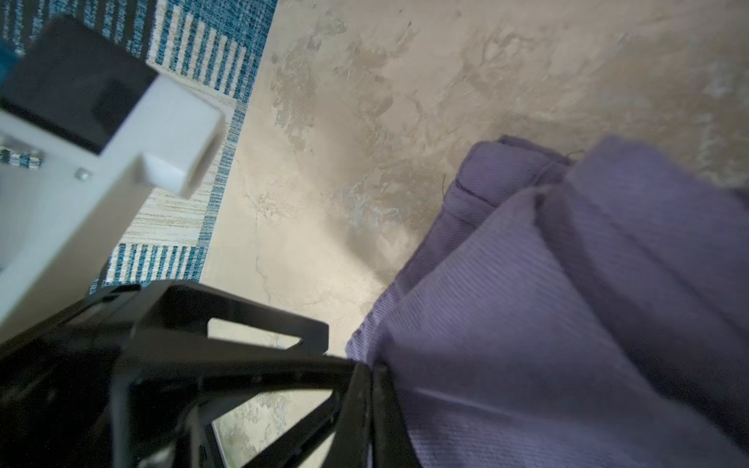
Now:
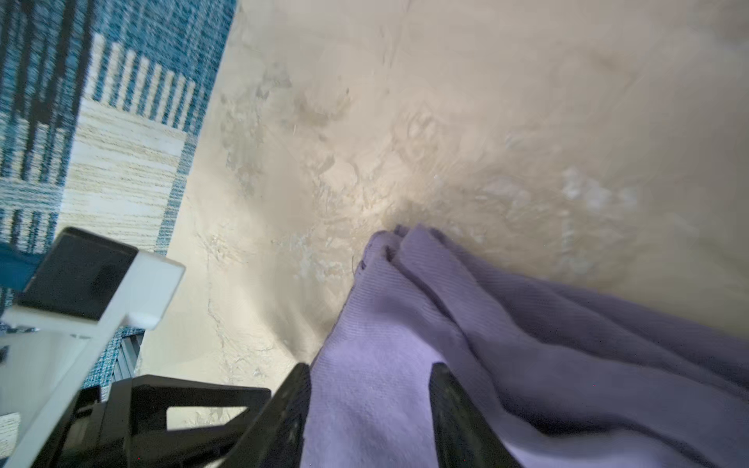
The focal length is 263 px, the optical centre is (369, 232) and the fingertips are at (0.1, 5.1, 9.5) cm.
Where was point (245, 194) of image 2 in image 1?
[294, 149]
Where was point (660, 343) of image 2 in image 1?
out of view
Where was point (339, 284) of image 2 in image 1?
[395, 231]
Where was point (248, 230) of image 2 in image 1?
[297, 185]
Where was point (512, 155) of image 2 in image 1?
[626, 57]
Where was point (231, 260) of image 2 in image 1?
[279, 216]
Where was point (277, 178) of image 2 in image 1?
[328, 129]
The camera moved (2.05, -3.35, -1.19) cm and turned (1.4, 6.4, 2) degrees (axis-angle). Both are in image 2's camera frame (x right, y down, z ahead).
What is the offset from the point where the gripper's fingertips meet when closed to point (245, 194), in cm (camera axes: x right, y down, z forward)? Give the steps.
Match in image 1: (294, 149)
Lens distortion: small, but non-square pixels can throw off triangulation
Depth ≈ 28.2 cm
Right of the camera ≈ -13.4 cm
Down from the camera ≈ -3.8 cm
From the fingertips = (right, down, depth) − fingertips = (-13.4, -3.8, 28.2) − (0.1, 5.1, 9.5) = (-13.5, -8.9, 18.7) cm
Is that point where the fingertips would close? no
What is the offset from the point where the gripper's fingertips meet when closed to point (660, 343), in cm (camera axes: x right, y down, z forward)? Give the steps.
Match in image 1: out of view, so can't triangulate
Depth ≈ 10.2 cm
Right of the camera ≈ 11.3 cm
Down from the camera ≈ 4.1 cm
From the fingertips = (right, down, depth) − fingertips = (11.3, 4.1, 10.2) − (0.1, 5.1, 9.5) = (11.2, -1.0, 0.7) cm
Is that point where the fingertips would close? no
